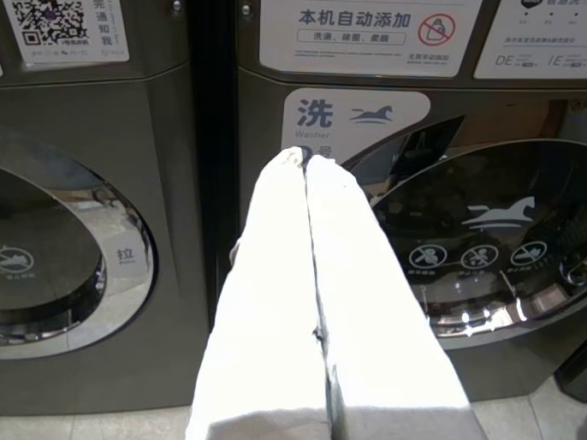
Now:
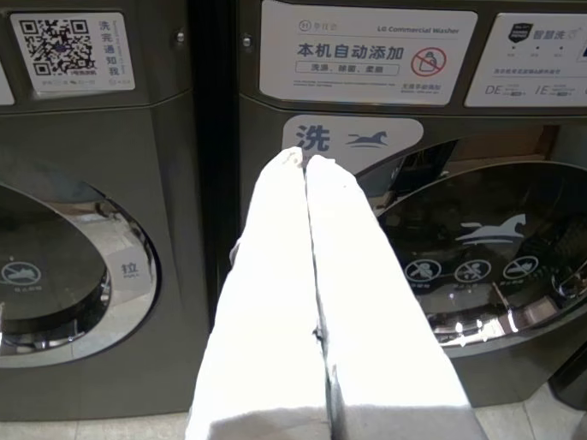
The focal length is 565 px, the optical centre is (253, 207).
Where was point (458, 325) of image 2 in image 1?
[464, 315]
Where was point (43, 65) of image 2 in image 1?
[32, 34]
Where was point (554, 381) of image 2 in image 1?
[559, 374]
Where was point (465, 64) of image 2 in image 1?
[474, 32]
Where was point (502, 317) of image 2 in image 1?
[510, 305]
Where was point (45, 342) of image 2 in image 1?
[38, 334]
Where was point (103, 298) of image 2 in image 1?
[99, 286]
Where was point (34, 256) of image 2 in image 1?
[28, 244]
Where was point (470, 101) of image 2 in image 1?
[479, 73]
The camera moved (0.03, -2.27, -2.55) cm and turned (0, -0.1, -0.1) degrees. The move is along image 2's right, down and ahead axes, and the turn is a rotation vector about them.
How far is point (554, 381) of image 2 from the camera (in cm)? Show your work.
In image 1: (559, 374)
Lens distortion: small
Without the rotation = (559, 374) rotated by (0, 0.1, 0.1) degrees = (560, 375)
Parallax in x = 560 - 554 = 6 px, too small to triangulate
Estimated depth ≈ 126.5 cm
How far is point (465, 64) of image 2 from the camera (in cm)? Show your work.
In image 1: (474, 32)
Lens distortion: small
Without the rotation = (474, 32) rotated by (0, 0.1, 0.1) degrees = (475, 32)
Parallax in y = 32 - 64 = -32 px
Pixels from centre = 32 - 207 = -175 px
Depth = (focal length * move down - pixels from centre * move ahead) / parallax = (565 * (-2.27) - (-175) * (-2.55)) / (-32) = (-1282.55 - 446.25) / (-32) = -1728.8 / (-32) = 54.0 cm
